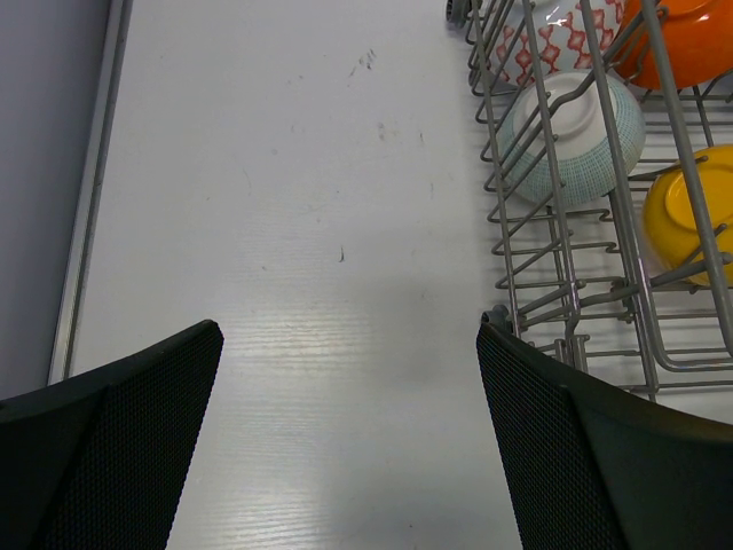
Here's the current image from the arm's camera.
From the camera's viewpoint, the closer of the spot at pixel (195, 110) and the spot at pixel (112, 457) is the spot at pixel (112, 457).
The direct distance between the spot at pixel (40, 465) and the spot at pixel (552, 36) works out to 0.413 meters.
The depth at the spot at pixel (552, 36) is 0.354 meters.
Going straight from the spot at pixel (195, 110) to the spot at pixel (168, 343) covers 0.384 meters.
Comparing the spot at pixel (672, 367) and the spot at pixel (168, 343), the more distant object is the spot at pixel (672, 367).
Given the spot at pixel (40, 465) and the spot at pixel (123, 183), the farther one from the lens is the spot at pixel (123, 183).
The spot at pixel (123, 183) and the spot at pixel (112, 457) are 0.391 meters apart.
